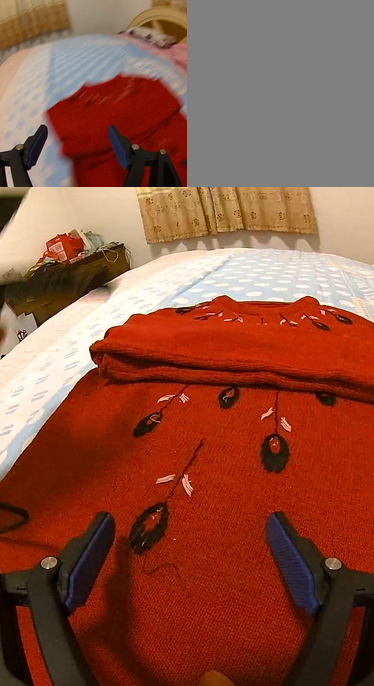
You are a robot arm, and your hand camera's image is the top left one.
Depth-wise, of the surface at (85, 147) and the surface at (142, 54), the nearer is the surface at (85, 147).
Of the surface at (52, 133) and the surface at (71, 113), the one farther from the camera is the surface at (71, 113).
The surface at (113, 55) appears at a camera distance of 0.576 m.
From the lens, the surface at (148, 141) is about 0.196 m away.
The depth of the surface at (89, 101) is 0.305 m.
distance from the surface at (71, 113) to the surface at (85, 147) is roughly 0.117 m
